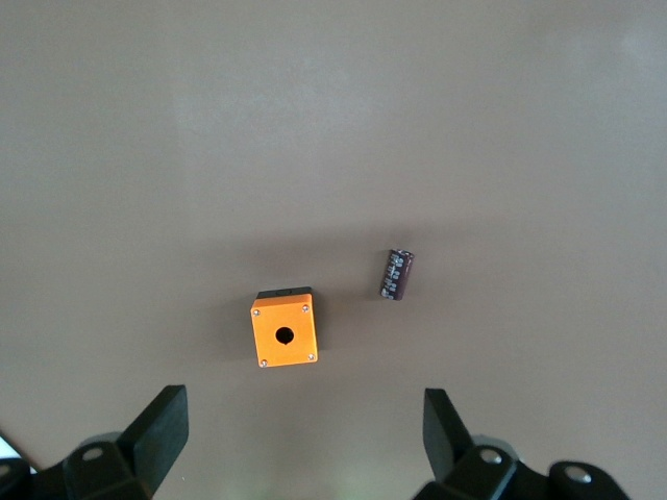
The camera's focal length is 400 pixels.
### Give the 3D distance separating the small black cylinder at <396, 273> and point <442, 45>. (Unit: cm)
Around 28.1 centimeters.

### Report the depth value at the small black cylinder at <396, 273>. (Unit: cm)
Approximately 51.4 centimeters.

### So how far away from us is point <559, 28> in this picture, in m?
0.479 meters, roughly.

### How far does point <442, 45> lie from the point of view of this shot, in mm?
Looks like 477 millimeters.

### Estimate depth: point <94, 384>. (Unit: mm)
The camera is 554 millimeters from point <94, 384>.

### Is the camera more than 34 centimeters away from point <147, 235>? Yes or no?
Yes

